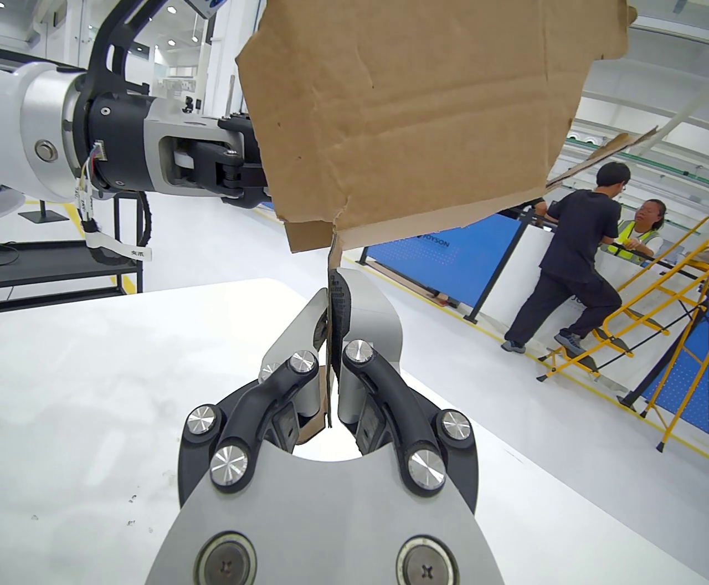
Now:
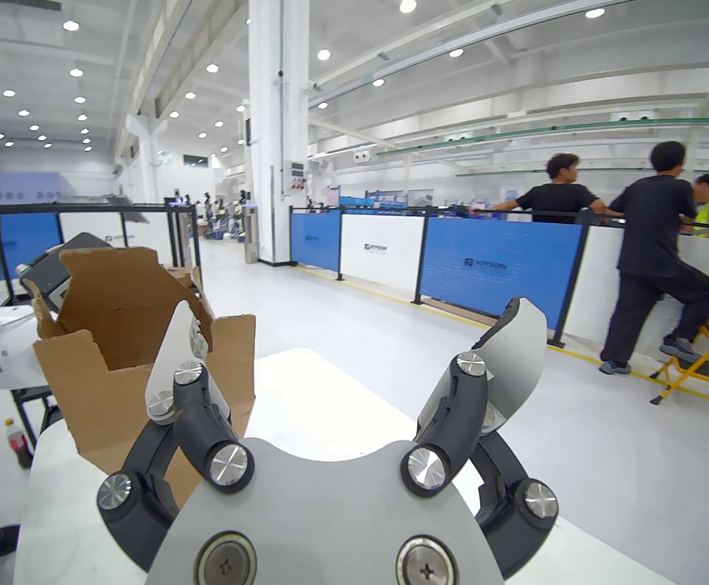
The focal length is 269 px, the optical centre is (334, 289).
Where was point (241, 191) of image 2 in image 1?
[187, 99]
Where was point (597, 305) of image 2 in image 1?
[514, 294]
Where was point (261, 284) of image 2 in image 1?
[197, 212]
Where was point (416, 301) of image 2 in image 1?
[361, 261]
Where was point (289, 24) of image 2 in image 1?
out of view
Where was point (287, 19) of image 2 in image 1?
out of view
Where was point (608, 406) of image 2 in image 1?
[505, 376]
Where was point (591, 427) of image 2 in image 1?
[491, 390]
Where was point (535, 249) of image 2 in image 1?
[478, 235]
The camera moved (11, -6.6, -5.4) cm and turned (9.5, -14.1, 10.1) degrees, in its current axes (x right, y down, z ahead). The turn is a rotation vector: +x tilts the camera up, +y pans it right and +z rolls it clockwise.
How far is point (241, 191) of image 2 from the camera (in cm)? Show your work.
Match in image 1: (187, 99)
Lens distortion: too large to triangulate
Depth by eye ≈ 519.0 cm
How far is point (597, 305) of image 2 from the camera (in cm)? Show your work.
Match in image 1: (514, 294)
Lens distortion: too large to triangulate
Depth by eye ≈ 201.2 cm
